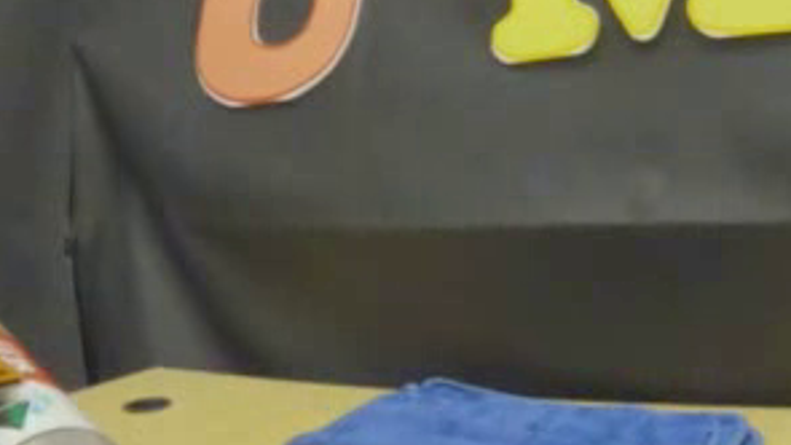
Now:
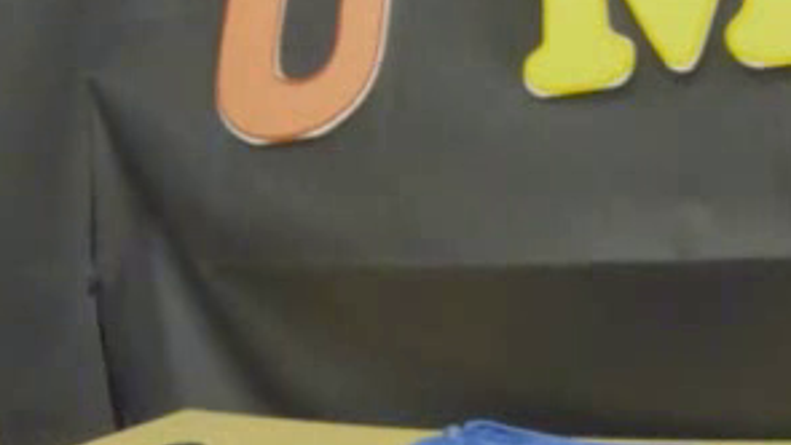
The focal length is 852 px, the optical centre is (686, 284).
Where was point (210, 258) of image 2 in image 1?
[184, 220]
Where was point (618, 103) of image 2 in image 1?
[580, 70]
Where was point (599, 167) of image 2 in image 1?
[560, 133]
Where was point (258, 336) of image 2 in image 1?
[227, 294]
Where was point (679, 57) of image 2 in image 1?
[641, 26]
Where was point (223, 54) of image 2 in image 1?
[204, 19]
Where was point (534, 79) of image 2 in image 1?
[501, 46]
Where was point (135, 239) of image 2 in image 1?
[112, 201]
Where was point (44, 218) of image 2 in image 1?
[24, 179]
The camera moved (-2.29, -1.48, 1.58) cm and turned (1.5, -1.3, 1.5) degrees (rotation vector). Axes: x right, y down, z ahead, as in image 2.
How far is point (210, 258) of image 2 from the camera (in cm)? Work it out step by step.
In image 1: (184, 220)
Lens distortion: too large to triangulate
Depth by eye ≈ 91.5 cm
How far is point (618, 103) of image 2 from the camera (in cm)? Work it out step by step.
In image 1: (580, 70)
Lens distortion: too large to triangulate
Depth by eye ≈ 73.2 cm
